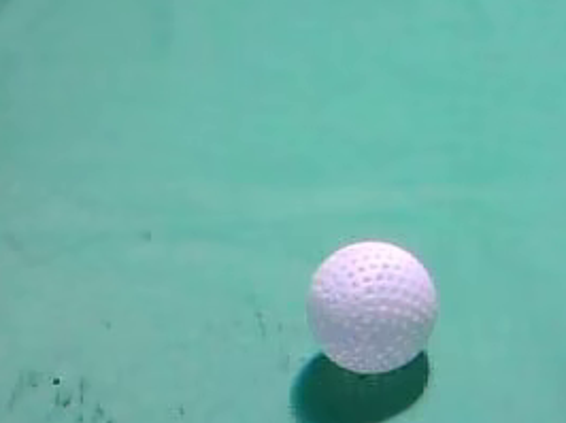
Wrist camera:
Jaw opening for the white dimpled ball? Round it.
4 cm
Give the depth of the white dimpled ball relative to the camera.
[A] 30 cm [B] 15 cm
A
